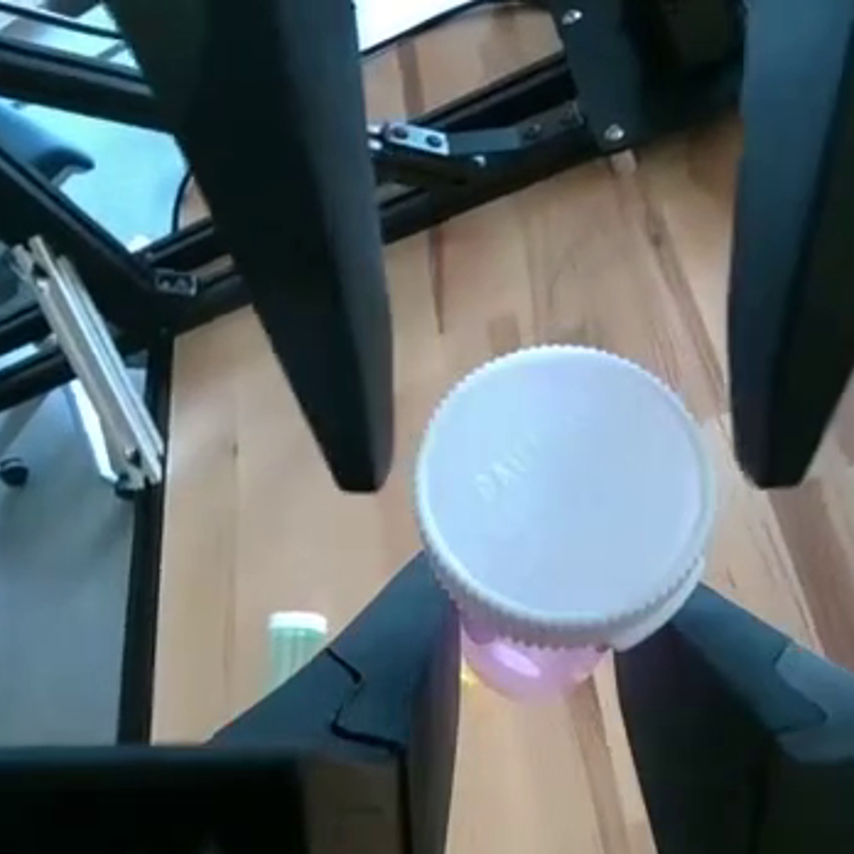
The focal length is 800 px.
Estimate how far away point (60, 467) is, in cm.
180.9
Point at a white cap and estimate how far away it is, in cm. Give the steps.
Pixel: (565, 494)
Opposite edges: (559, 647), (569, 347)
Size in the image = sqrt((569 - 559)^2 + (647 - 347)^2) = 300 px
Real size ≈ 2.6 cm
Distance = focal length * real size / size in the image = 800 * 2.6 / 300 = 6.9 cm
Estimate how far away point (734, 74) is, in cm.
41.5
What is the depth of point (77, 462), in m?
1.79
